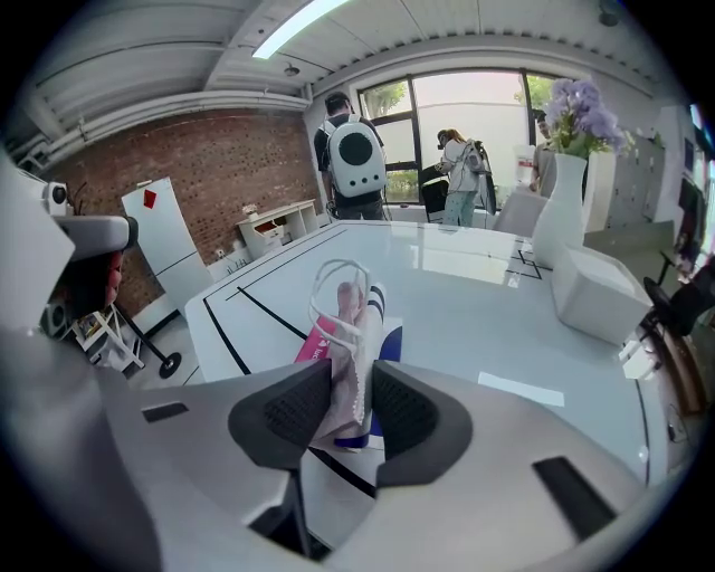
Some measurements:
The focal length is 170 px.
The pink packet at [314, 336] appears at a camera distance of 0.176 m.
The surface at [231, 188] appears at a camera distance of 2.020 m.
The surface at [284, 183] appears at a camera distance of 2.710 m.
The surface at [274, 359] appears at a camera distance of 0.173 m.
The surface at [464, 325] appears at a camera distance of 0.170 m.
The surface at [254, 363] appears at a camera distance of 0.170 m.
